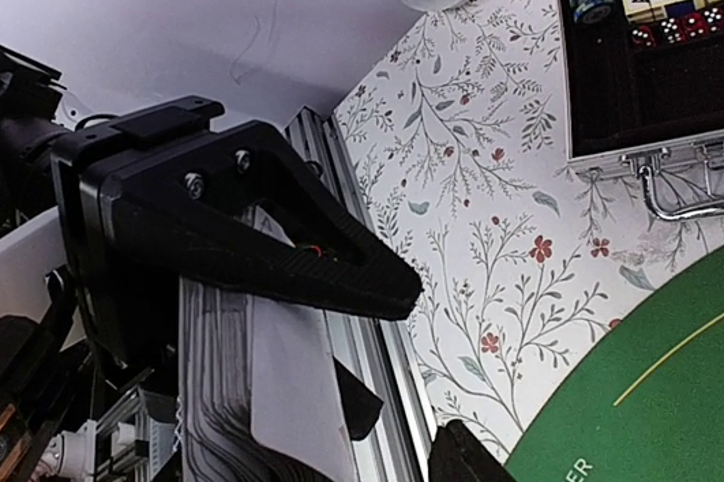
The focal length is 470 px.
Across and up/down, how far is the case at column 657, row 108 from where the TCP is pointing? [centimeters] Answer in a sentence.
Lining up the fingers on the case at column 657, row 108 means moving them 22.9 centimeters right and 3.9 centimeters up.
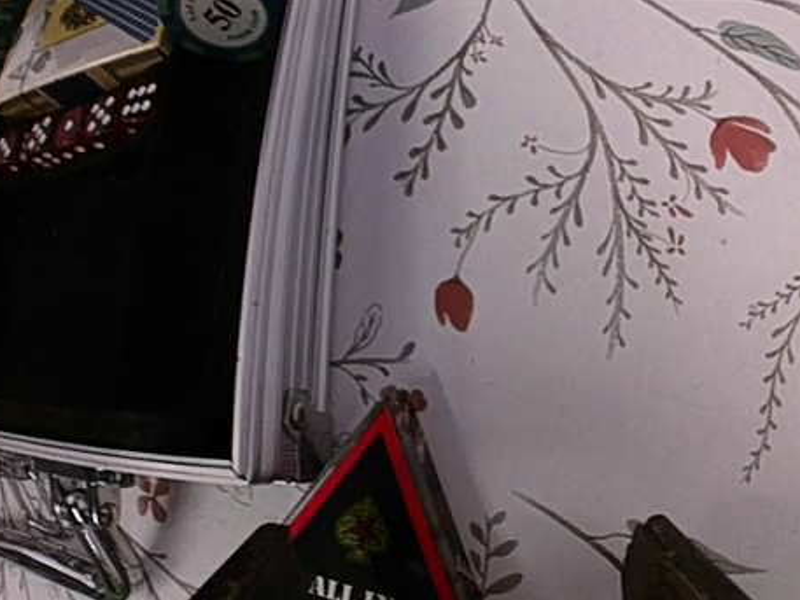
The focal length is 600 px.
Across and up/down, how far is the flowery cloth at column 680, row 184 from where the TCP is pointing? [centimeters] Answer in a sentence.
Lining up the fingers on the flowery cloth at column 680, row 184 means moving them 4.8 centimeters right and 4.7 centimeters up.
